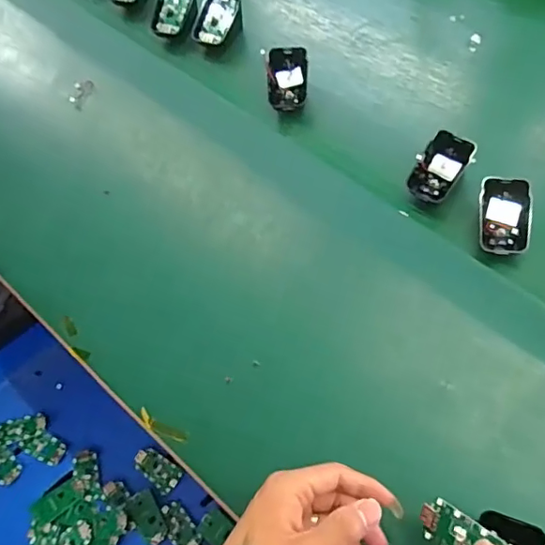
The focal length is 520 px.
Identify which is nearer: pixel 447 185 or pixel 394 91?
pixel 447 185

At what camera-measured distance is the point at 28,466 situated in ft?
2.25

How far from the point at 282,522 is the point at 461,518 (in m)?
0.12

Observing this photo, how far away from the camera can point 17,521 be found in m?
0.65

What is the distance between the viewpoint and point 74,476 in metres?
0.67

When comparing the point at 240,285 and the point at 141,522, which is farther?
the point at 141,522

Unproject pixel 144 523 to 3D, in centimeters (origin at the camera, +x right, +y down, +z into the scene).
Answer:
(-14.7, 29.6, 61.7)

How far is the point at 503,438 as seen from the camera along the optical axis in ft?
1.24

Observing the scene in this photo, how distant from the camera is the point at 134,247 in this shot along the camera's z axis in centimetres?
53.7

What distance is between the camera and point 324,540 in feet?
0.99

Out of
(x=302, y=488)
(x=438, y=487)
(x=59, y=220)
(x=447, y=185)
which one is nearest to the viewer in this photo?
(x=302, y=488)

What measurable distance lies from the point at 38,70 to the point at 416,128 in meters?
0.48

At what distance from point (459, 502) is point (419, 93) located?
42.7 cm

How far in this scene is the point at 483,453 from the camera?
1.242 ft

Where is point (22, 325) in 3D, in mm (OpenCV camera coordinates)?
(-314, 71, 708)

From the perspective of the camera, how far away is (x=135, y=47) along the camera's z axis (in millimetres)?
705

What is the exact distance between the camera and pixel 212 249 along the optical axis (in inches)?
20.47

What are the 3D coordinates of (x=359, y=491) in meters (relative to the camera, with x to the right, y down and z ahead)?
(0.059, 0.147, 0.335)

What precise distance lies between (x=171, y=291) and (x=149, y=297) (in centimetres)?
2.1

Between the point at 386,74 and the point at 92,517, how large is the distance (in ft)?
2.03

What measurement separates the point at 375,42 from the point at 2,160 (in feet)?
1.45

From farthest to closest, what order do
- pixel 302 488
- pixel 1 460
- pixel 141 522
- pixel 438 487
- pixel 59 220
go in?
pixel 1 460, pixel 141 522, pixel 59 220, pixel 438 487, pixel 302 488
